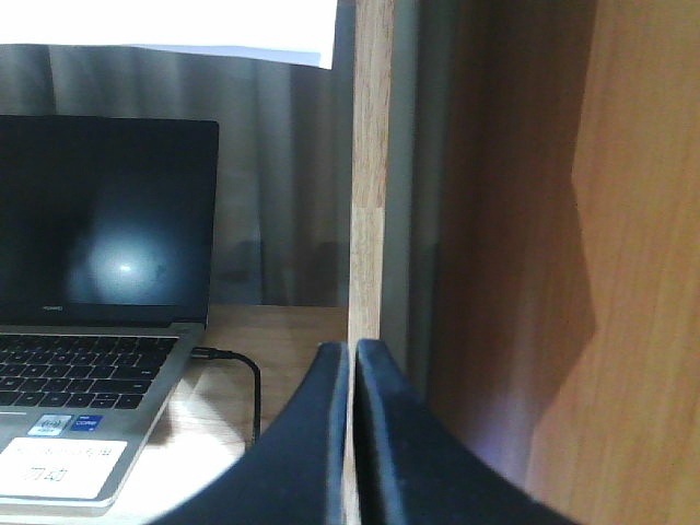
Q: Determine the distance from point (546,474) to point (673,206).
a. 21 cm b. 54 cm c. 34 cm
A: a
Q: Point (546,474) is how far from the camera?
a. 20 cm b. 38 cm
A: b
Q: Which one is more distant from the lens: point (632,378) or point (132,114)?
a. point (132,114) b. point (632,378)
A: a
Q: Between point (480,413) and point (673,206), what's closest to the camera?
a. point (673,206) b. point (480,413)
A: a
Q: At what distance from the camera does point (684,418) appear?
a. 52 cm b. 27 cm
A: b
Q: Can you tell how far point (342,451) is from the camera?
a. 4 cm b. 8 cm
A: b
